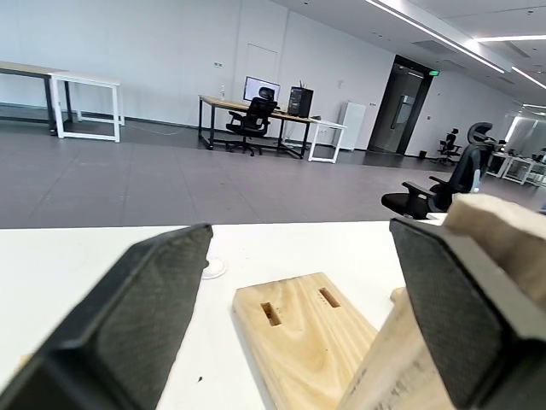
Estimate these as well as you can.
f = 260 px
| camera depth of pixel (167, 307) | 7 cm. |
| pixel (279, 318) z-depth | 31 cm. |
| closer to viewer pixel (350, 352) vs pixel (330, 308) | Pixel (350, 352). |
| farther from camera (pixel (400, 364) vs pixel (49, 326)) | Pixel (49, 326). |
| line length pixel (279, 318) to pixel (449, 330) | 26 cm. |
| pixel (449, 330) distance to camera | 6 cm. |
